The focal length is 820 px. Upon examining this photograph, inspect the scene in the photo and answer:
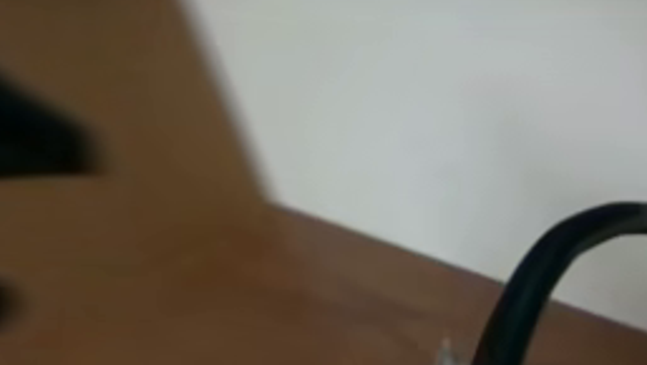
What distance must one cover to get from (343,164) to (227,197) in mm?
219

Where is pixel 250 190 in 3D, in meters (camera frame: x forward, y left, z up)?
(1.172, 0.096, -0.010)

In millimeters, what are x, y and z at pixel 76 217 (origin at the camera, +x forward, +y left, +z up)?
(1029, 287, -41)

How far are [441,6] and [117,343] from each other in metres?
0.590

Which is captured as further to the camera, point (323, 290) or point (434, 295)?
point (323, 290)

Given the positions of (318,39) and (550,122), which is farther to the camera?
(318,39)

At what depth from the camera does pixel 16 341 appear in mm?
1017

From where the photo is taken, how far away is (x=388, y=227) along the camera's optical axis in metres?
1.006

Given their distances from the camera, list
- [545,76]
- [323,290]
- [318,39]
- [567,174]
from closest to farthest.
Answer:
1. [545,76]
2. [567,174]
3. [318,39]
4. [323,290]

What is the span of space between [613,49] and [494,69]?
0.130 m

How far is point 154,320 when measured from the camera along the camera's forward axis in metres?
1.049

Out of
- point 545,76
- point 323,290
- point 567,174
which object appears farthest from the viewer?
point 323,290

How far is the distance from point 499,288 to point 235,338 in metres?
0.311

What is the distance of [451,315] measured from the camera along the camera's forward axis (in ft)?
2.848

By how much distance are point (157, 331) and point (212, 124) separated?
0.898 feet

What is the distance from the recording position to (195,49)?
1.072 meters

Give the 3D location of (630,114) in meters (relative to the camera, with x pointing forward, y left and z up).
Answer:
(0.623, -0.245, 0.054)

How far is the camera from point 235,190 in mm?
1157

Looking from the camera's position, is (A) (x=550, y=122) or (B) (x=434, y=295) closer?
(A) (x=550, y=122)

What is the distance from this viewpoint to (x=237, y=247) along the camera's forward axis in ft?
3.723

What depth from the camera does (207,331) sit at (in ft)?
3.272

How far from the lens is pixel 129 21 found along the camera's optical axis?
3.323 feet

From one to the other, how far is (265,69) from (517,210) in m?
0.376
